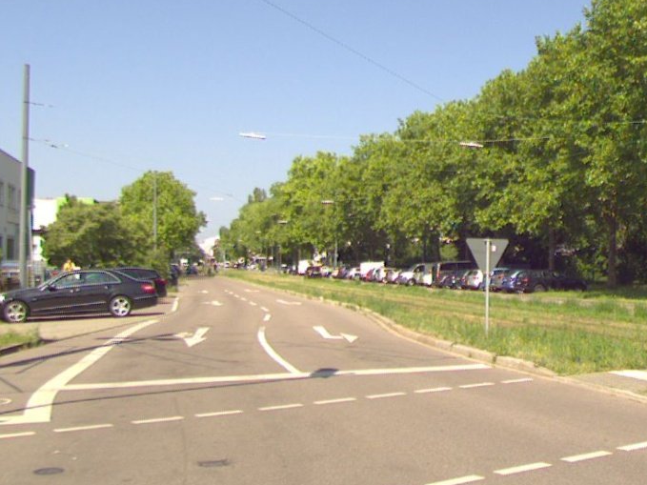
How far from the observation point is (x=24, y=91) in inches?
1938

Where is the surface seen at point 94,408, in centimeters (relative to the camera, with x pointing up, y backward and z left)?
(-166, -1013, 234)

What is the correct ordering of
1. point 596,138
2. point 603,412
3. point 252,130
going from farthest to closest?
point 252,130 > point 596,138 > point 603,412

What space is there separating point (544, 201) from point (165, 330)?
35.8m

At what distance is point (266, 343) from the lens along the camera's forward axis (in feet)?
58.7

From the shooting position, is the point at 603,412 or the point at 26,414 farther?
the point at 26,414

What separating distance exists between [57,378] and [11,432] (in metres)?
4.28

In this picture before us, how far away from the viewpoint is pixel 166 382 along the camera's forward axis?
40.0 feet

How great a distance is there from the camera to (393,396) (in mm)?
10438

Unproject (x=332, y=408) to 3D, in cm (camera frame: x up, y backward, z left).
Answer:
(-164, -973, -11)

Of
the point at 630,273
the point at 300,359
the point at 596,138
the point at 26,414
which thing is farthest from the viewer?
the point at 630,273

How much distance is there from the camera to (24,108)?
162 ft

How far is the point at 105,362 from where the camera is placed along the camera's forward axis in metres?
15.2

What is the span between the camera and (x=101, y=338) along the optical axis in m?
19.9

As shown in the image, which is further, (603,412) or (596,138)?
(596,138)

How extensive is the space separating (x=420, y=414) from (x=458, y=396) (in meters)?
1.34

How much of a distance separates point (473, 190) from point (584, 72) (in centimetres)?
2464

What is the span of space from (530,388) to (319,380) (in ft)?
8.79

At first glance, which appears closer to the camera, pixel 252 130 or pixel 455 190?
pixel 252 130

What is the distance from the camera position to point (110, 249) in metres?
47.4

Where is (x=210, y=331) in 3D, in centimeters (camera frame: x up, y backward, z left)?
(-190, -2131, 244)

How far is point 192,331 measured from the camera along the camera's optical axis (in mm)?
21295

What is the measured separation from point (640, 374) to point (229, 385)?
5.30m
